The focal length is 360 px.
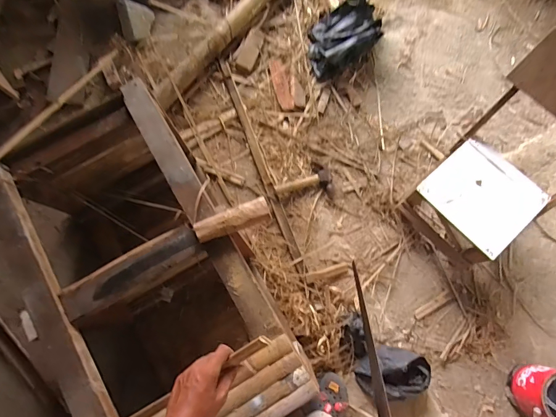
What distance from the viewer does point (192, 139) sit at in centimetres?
128.1

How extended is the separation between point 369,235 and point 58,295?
36.20 inches

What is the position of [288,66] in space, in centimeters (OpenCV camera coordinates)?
(4.0, -53.4, 137.2)

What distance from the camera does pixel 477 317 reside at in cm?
117.5

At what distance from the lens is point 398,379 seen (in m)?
1.05

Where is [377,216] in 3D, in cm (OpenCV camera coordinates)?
(34.8, 2.9, 126.6)

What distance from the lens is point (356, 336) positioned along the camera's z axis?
3.639 ft

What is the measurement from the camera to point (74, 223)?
1.14 meters

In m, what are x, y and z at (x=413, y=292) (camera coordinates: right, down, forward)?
(0.448, 0.278, 1.207)

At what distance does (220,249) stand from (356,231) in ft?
2.12

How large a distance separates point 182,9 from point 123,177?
2.405 feet

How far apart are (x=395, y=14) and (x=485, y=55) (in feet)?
1.28

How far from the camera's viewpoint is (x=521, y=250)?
123.8 centimetres

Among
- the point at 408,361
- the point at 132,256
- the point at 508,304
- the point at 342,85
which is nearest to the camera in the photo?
the point at 132,256

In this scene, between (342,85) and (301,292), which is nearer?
(301,292)

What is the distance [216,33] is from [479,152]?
97.2 cm

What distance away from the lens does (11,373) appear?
1139 mm

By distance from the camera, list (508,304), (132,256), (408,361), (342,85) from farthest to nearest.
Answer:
(342,85) → (508,304) → (408,361) → (132,256)

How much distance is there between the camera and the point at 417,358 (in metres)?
1.05

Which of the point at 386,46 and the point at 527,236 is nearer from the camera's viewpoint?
the point at 527,236

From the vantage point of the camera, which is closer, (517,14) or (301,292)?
(301,292)

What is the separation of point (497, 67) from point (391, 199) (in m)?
0.71

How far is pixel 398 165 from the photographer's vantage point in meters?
1.31
